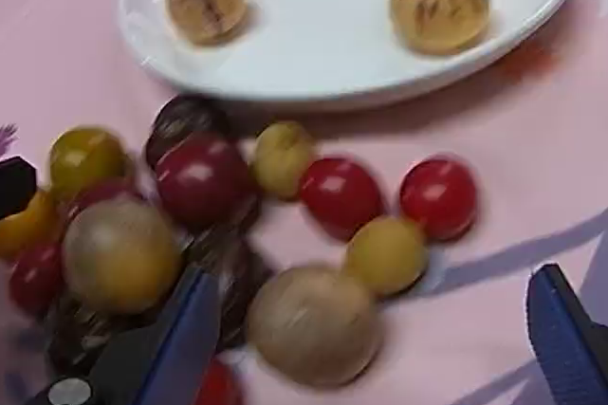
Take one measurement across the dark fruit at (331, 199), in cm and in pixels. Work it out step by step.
True span ≈ 2.6 cm
Edges: (311, 216), (368, 171)
Apparent span = sqrt((368 - 311)^2 + (216 - 171)^2) = 73 px
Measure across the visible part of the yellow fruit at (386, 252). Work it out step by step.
True span ≈ 2.6 cm
Edges: (358, 230), (418, 278)
Apparent span = sqrt((418 - 358)^2 + (278 - 230)^2) = 77 px
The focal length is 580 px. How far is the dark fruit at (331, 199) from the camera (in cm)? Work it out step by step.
Depth = focal length * true span / apparent span = 580 * 2.6 / 73 = 20.7 cm
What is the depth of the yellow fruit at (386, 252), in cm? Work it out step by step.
Depth = focal length * true span / apparent span = 580 * 2.6 / 77 = 19.6 cm
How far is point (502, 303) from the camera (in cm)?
19.0
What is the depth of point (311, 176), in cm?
21.1
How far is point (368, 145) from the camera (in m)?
0.246
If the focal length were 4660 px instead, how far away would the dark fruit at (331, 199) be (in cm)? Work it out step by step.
Depth = focal length * true span / apparent span = 4660 * 2.6 / 73 = 166.0 cm
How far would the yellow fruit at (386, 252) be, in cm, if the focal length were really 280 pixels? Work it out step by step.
Depth = focal length * true span / apparent span = 280 * 2.6 / 77 = 9.5 cm
